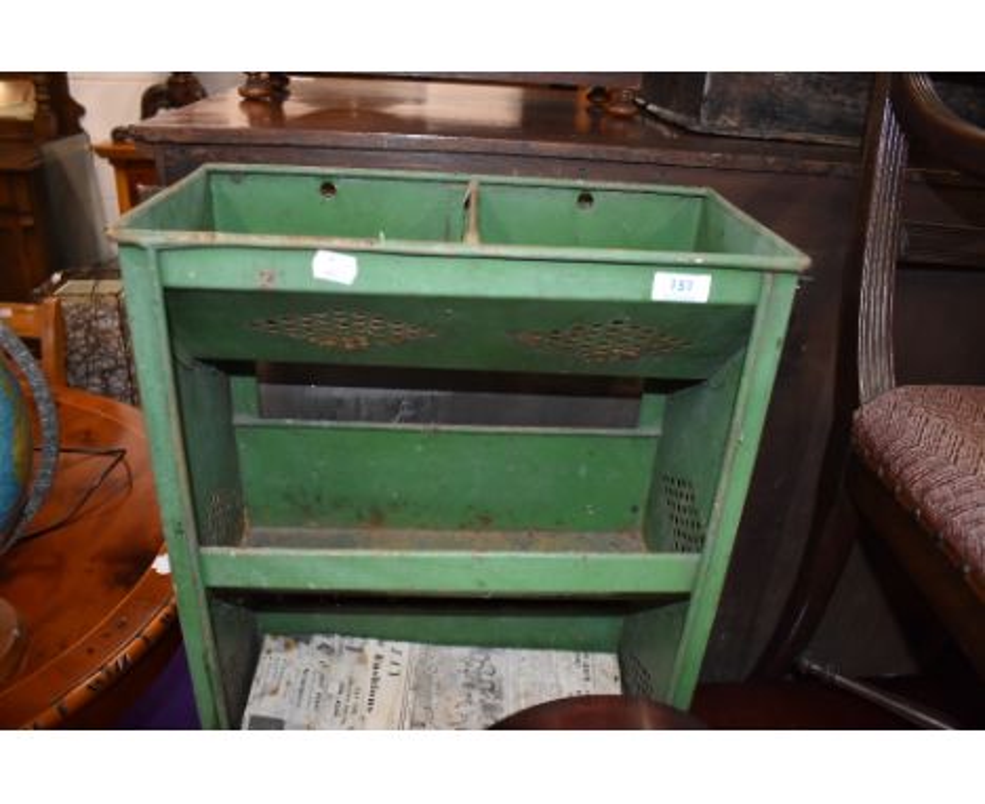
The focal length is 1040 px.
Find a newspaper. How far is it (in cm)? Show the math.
Pixel: (411, 682)
Opposite edges: (251, 691), (617, 678)
Size in the image = √((617 - 251)² + (691 - 678)²) = 366 px
Physical size ≈ 37.0 cm
Depth = focal length × physical size / size in the image = 1040 × 37.0 / 366 = 105.1 cm
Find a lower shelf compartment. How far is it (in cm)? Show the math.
Pixel: (453, 567)
Opposite edges: (200, 567), (697, 571)
Size in the image = √((697 - 200)² + (571 - 567)²) = 497 px
Physical size ≈ 39.2 cm
Depth = focal length × physical size / size in the image = 1040 × 39.2 / 497 = 82.0 cm
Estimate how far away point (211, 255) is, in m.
0.697
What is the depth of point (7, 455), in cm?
79.1
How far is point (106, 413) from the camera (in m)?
1.090
